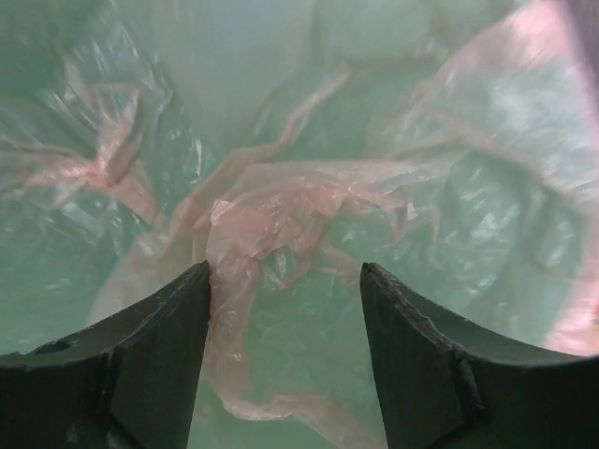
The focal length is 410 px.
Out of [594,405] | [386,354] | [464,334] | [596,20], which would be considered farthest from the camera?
[596,20]

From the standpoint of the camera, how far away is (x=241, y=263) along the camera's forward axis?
0.144 metres

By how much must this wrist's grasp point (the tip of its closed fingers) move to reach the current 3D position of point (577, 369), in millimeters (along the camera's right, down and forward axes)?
(33, -2, -108)

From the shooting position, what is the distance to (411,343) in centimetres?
8.8

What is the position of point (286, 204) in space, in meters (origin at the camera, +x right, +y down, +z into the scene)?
(-0.005, -0.007, 0.149)

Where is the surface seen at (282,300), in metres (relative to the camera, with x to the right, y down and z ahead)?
(-0.006, 0.028, 0.147)

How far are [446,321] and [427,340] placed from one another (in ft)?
0.049

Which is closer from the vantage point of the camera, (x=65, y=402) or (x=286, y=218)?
(x=65, y=402)

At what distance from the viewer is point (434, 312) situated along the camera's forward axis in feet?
0.314

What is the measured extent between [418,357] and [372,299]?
1.78 inches

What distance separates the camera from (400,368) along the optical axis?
0.096m

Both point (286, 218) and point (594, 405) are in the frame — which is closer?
point (594, 405)

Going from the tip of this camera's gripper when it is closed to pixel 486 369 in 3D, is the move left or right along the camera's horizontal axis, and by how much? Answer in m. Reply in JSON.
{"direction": "right", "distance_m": 0.031}

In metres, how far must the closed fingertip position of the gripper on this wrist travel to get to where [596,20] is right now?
0.550

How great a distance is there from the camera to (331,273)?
0.494ft

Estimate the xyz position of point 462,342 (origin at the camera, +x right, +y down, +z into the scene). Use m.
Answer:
(0.030, 0.022, 0.075)

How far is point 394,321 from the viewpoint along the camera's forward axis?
100mm

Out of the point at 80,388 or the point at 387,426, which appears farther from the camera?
the point at 387,426

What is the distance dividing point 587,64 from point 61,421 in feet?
2.017

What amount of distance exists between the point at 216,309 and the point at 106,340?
0.069 m

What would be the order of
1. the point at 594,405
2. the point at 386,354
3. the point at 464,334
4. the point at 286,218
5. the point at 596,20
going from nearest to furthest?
the point at 594,405, the point at 464,334, the point at 386,354, the point at 286,218, the point at 596,20

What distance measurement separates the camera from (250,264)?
145 mm

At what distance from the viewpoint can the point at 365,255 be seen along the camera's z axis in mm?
151

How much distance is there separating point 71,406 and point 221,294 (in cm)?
9.2

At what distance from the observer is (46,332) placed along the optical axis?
171mm

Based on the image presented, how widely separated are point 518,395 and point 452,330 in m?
0.036

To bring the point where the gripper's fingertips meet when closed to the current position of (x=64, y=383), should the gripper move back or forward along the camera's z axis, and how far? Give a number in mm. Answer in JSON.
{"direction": "back", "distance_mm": 99}
